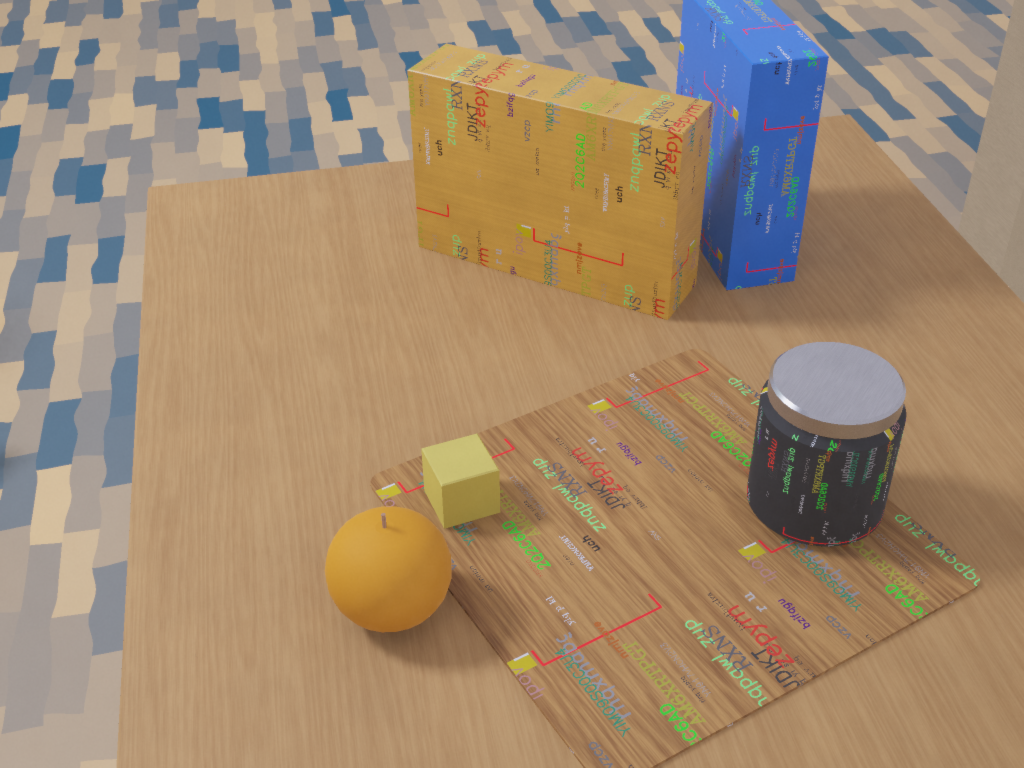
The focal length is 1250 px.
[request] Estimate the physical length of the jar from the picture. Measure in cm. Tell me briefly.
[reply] Around 12.9 centimetres long.
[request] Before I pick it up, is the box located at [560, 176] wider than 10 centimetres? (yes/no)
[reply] yes
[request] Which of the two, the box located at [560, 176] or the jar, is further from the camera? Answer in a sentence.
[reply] That's the box.
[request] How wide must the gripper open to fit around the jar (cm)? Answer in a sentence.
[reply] I'd put it at 8.6 centimetres.
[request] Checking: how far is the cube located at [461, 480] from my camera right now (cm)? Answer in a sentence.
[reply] Its depth is about 80.1 centimetres.
